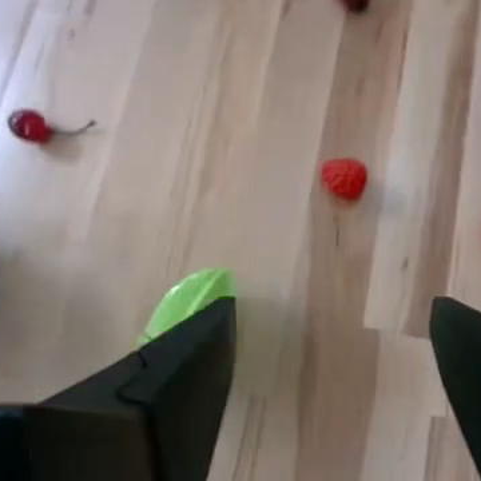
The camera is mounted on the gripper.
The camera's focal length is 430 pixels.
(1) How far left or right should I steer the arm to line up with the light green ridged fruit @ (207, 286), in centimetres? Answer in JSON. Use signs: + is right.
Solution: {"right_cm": -6.0}
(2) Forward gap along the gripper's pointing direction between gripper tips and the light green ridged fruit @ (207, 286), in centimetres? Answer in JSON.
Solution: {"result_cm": 10.5}
